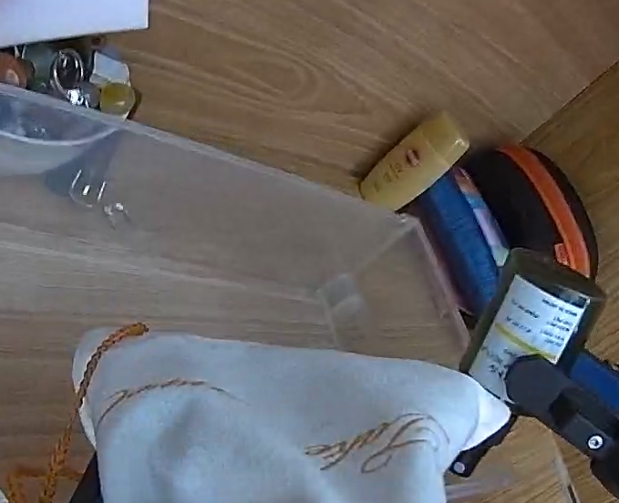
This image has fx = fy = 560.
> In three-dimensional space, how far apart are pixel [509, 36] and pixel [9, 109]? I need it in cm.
approx 38 cm
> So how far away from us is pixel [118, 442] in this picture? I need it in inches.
4 in.
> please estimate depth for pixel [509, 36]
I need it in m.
Looks like 0.42 m.
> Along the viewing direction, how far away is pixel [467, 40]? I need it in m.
Approximately 0.41 m.
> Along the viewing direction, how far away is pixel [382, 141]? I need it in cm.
I'd say 48 cm.
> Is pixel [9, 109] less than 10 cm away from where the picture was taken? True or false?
false
